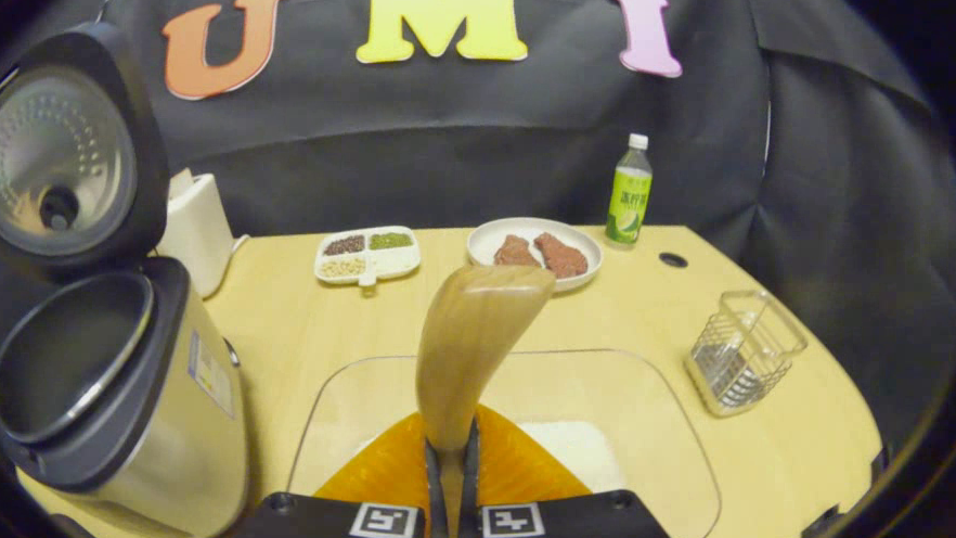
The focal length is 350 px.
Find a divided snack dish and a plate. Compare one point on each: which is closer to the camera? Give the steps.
Divided snack dish: at (361, 264), depth ≈ 49.2 cm
Plate: at (525, 226), depth ≈ 56.9 cm
Compare the depths: 49.2 < 56.9
Closer to the camera: divided snack dish
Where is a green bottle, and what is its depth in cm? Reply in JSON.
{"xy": [631, 171], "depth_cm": 47.1}
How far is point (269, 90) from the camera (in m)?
0.535
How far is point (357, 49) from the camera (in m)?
0.523
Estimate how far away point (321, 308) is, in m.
0.416
